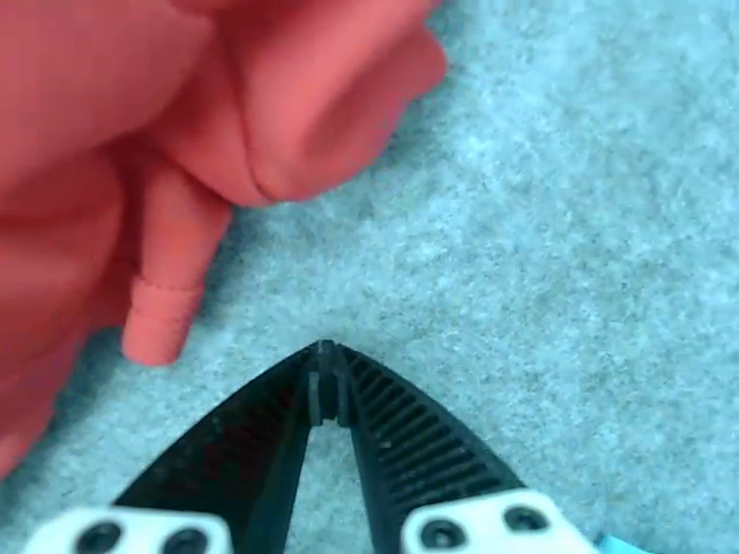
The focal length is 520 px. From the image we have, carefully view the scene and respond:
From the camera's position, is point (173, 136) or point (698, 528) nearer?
point (173, 136)

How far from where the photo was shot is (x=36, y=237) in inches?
3.10

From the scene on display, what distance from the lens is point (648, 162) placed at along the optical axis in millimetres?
134

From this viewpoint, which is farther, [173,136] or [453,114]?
[453,114]

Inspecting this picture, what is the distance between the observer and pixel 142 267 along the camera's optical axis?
0.10m

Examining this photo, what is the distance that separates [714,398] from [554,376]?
4.8cm

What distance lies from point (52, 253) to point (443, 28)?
9.8cm

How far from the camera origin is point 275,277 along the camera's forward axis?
129mm

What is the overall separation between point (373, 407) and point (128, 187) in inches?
2.49

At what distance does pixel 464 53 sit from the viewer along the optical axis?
0.414 feet

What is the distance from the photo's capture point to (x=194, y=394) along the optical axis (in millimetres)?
131

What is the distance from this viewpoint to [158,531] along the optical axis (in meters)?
0.07

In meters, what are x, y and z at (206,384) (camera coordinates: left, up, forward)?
(0.041, -0.026, 0.131)

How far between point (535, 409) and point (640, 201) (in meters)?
0.06

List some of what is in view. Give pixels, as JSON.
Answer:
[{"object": "red shirt", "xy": [139, 128]}]

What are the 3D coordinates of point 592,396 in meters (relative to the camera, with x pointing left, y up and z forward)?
(-0.061, -0.032, 0.143)

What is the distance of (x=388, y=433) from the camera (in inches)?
3.89

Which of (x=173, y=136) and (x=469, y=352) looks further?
(x=469, y=352)
